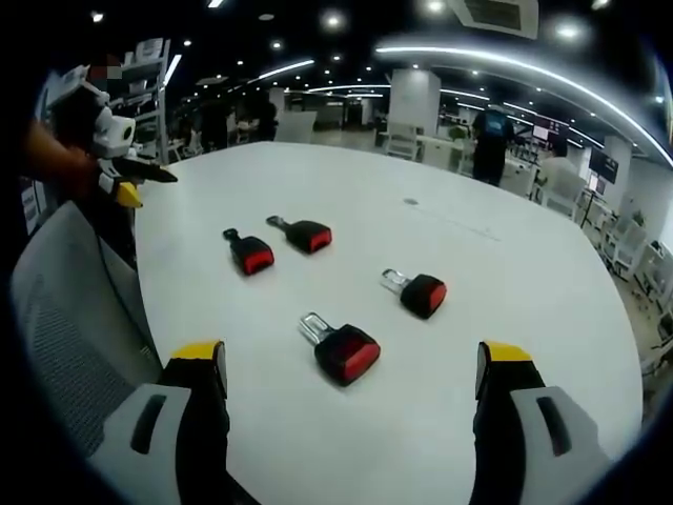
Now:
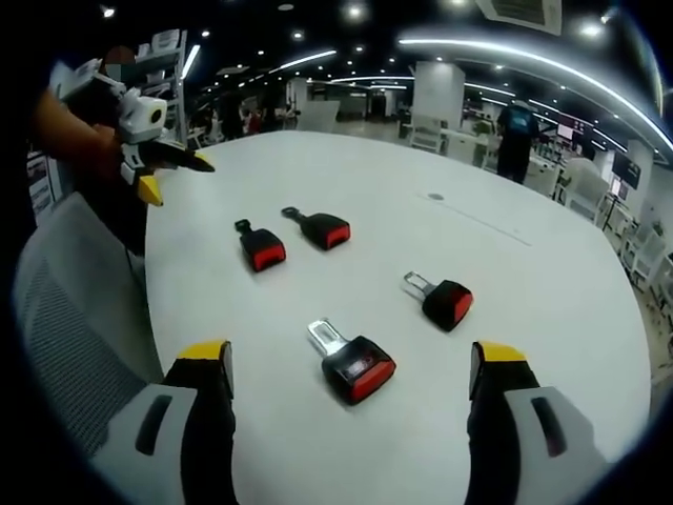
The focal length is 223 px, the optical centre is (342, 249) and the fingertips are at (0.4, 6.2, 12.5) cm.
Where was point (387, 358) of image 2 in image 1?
[372, 341]
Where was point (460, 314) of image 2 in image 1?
[435, 303]
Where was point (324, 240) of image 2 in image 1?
[308, 244]
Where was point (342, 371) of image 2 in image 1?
[333, 355]
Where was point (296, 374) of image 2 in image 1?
[290, 361]
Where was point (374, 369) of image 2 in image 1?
[362, 352]
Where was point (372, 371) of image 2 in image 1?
[360, 353]
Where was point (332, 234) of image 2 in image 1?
[315, 238]
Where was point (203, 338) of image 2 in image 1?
[201, 336]
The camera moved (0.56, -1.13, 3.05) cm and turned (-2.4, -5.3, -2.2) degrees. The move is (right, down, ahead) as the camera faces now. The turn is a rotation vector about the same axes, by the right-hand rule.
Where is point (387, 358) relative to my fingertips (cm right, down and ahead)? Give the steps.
In image 1: (372, 341)
Lens distortion: too large to triangulate
Depth ~ 17.2 cm
Right of the camera ~ 3.9 cm
Down from the camera ~ 9.3 cm
From the fingertips = (right, down, depth) - fingertips = (3.9, 9.3, 17.2) - (0.4, 6.2, 12.5) = (3.5, 3.1, 4.7) cm
Between the fingers? no
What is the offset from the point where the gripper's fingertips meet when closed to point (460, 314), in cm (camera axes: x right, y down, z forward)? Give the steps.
In image 1: (435, 303)
Lens distortion: too large to triangulate
Depth ~ 21.7 cm
Right of the camera ~ 13.2 cm
Down from the camera ~ 7.3 cm
From the fingertips = (right, down, depth) - fingertips = (13.2, 7.3, 21.7) - (0.4, 6.2, 12.5) = (12.8, 1.1, 9.2) cm
Between the fingers? no
